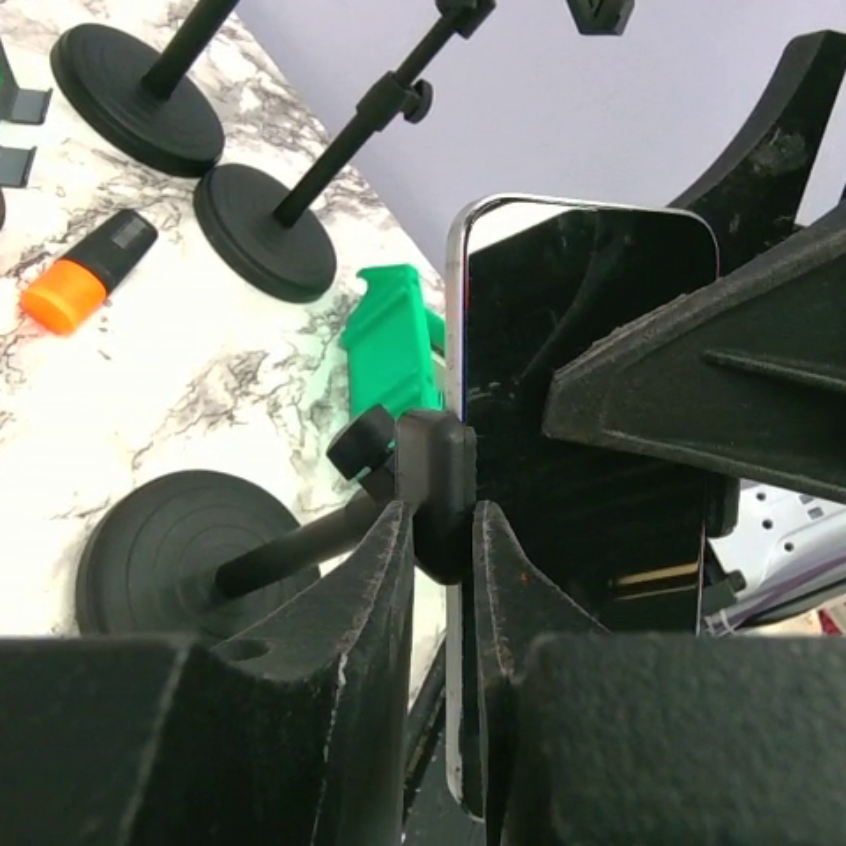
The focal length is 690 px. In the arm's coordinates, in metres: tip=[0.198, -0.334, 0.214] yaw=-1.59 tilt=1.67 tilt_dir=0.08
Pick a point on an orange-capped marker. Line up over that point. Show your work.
Orange-capped marker: pixel (62, 298)
Spot straight below the gripper: (447, 519)
Gap right in the image ≈ -0.090 m
Gap up in the image ≈ 0.185 m
Image right, in the arm's axes = (cos(yaw), sin(yaw)) = (cos(-1.59), sin(-1.59)) = (-0.019, -1.000)
Image up, in the arm's axes = (-sin(yaw), cos(yaw)) = (1.000, -0.019)
Move = gap right × image right + gap up × image up = -0.090 × (-0.019, -1.000) + 0.185 × (1.000, -0.019) = (0.187, 0.086) m
Goal = tip + move = (0.198, -0.334) + (0.187, 0.086) = (0.385, -0.248) m
Distance to move = √(0.187² + 0.086²) = 0.206 m
Lined up to begin with (within 0.02 m)? 0.206 ≥ 0.02, so no
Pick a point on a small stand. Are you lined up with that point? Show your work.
Small stand: pixel (133, 92)
Spot straight below the gripper: (447, 519)
Gap right in the image ≈ -0.135 m
Gap up in the image ≈ 0.376 m
Image right, in the arm's axes = (cos(yaw), sin(yaw)) = (cos(-1.59), sin(-1.59)) = (-0.019, -1.000)
Image up, in the arm's axes = (-sin(yaw), cos(yaw)) = (1.000, -0.019)
Move = gap right × image right + gap up × image up = -0.135 × (-0.019, -1.000) + 0.376 × (1.000, -0.019) = (0.379, 0.128) m
Goal = tip + move = (0.198, -0.334) + (0.379, 0.128) = (0.577, -0.206) m
Distance to move = √(0.379² + 0.128²) = 0.400 m
Lined up (within 0.02 m)? 0.400 ≥ 0.02, so no
